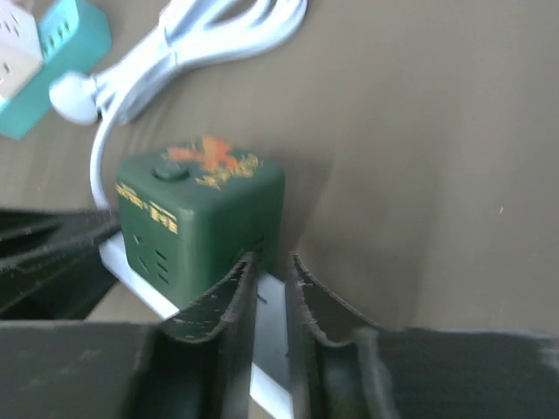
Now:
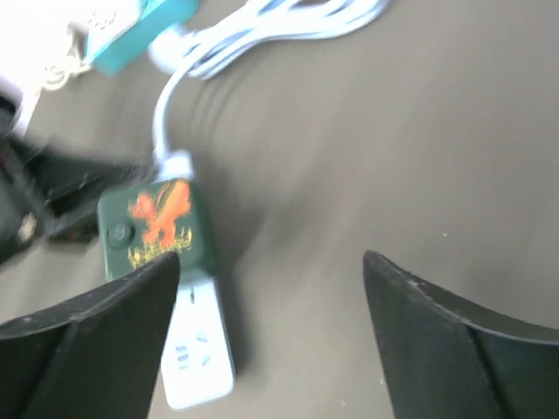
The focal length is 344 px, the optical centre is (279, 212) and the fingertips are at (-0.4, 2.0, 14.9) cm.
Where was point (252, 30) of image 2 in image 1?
[169, 58]
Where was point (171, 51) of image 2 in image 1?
[75, 98]
